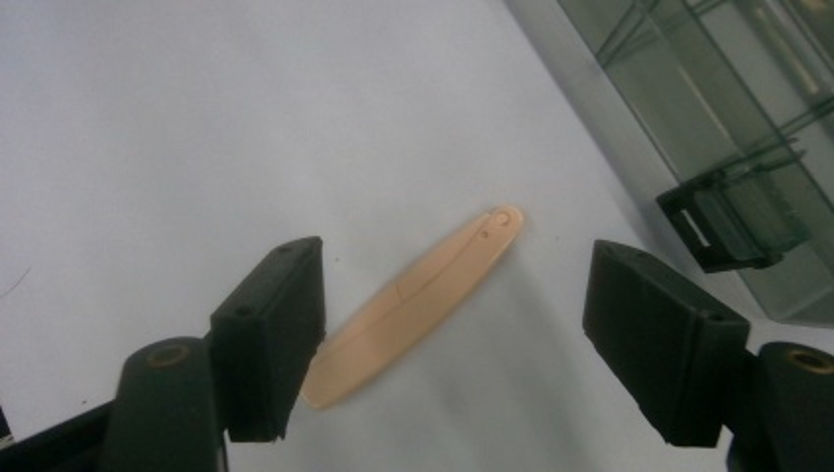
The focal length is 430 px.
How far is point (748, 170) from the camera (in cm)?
10.2
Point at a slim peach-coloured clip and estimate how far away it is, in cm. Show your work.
Pixel: (416, 301)
Endpoints: (303, 394), (522, 217)
Apparent span = √((522 − 303)² + (394 − 217)²) = 282 px
True span ≈ 8.1 cm
Distance = focal length × true span / apparent span = 430 × 8.1 / 282 = 12.4 cm
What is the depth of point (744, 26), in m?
0.139
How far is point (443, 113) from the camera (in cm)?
13.7
